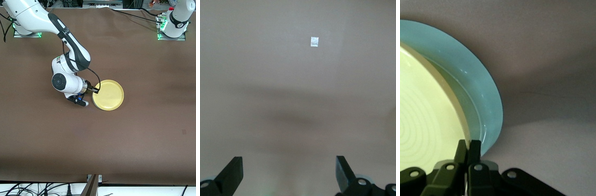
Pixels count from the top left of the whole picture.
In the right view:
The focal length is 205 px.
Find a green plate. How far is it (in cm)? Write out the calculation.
Position in the image: (475, 91)
Endpoints: (400, 19), (500, 129)
Size in pixels = √((500 − 400)² + (129 − 19)²) = 149 px
Physical size ≈ 13.5 cm
Distance = focal length × physical size ÷ size in pixels = 205 × 13.5 ÷ 149 = 18.6 cm
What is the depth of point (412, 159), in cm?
20.2
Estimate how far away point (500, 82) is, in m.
0.179
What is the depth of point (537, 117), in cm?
18.7
